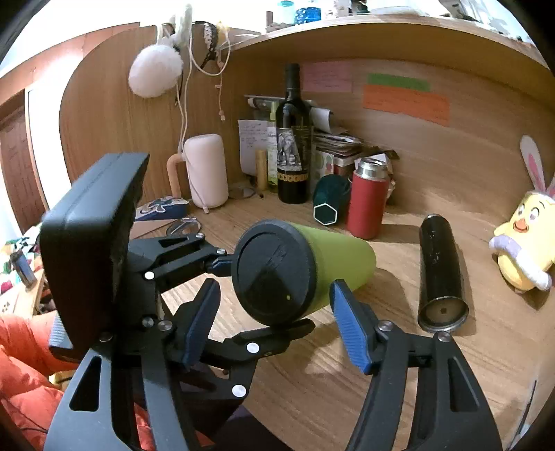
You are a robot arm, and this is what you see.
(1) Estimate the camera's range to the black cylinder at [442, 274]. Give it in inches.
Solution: About 7.2 inches
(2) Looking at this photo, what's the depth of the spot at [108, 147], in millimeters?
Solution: About 312 millimeters
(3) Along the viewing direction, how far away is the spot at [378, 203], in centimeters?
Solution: About 30.3 centimeters
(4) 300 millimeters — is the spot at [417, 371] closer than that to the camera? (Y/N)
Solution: Y
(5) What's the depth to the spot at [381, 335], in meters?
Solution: About 0.068 meters
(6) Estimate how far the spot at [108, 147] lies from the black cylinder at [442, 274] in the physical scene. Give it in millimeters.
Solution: About 582 millimeters
